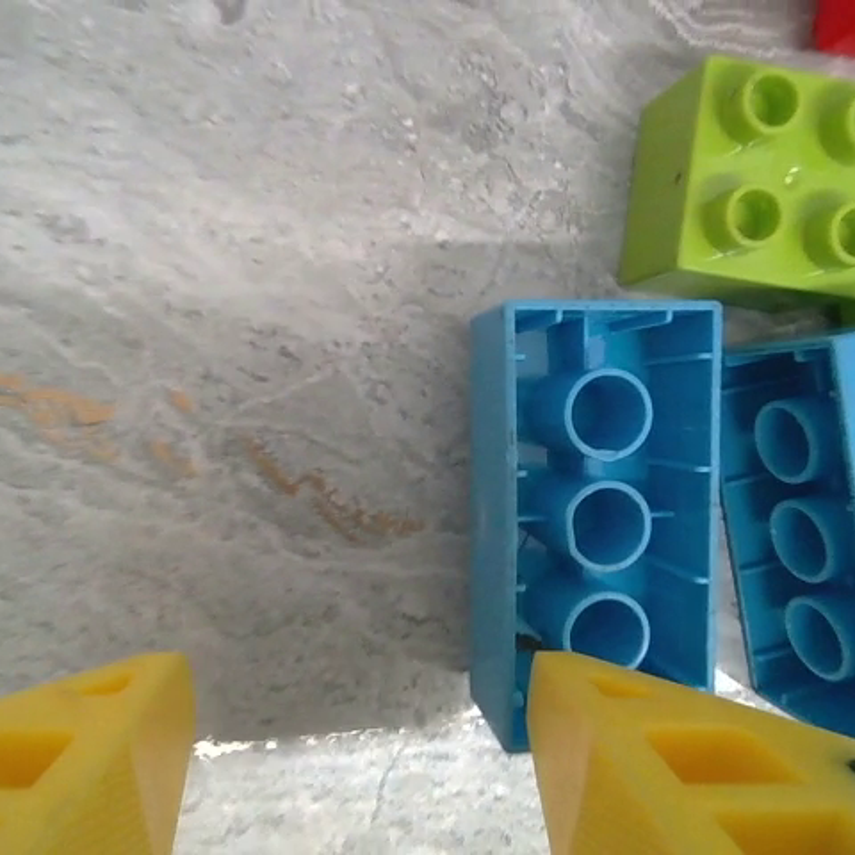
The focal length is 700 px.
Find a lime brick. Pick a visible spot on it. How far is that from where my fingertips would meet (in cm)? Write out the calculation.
Where the fingertips would meet: at (360, 691), depth ≈ 9.3 cm
Lime brick: at (763, 161), depth ≈ 10.3 cm
Ahead = object depth - fingertip depth = 10.3 - 9.3 = 1.0 cm
Right of the fingertips ≈ 6.0 cm
Down from the fingertips ≈ -7.5 cm
Distance = √(ahead² + right² + down²) = √(1.0² + 6.0² + (-7.5)²) = 9.7 cm
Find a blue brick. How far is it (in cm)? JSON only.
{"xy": [594, 392], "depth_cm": 10.8}
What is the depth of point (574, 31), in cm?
11.8
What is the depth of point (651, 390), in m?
0.110
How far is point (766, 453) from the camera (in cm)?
11.2
